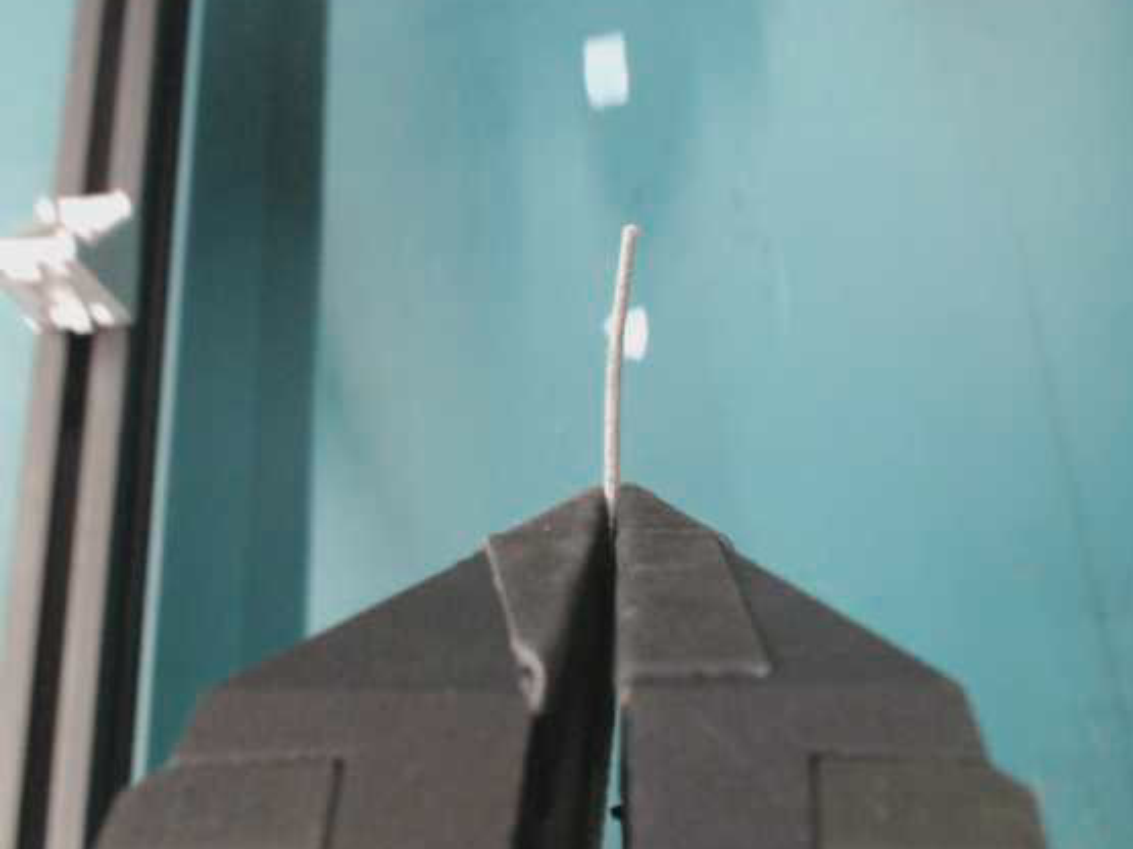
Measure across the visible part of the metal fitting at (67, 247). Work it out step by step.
True size: about 2.8 cm
Edges: (67, 198), (67, 329)
Size in pixels = 329 - 198 = 131 px
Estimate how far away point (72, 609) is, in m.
0.253
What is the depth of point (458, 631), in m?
0.095
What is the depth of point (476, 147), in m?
0.326
